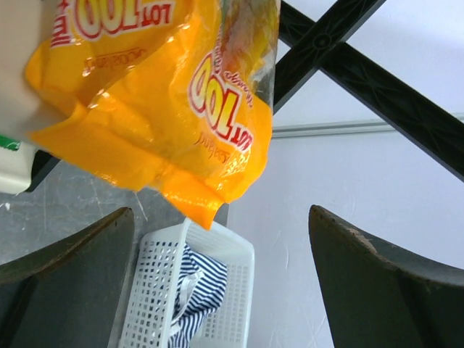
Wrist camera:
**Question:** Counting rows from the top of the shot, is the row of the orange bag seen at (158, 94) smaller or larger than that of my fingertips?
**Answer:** smaller

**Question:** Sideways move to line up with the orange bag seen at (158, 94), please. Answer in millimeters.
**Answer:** 23 mm left

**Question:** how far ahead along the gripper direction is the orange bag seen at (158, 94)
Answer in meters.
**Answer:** 0.019 m

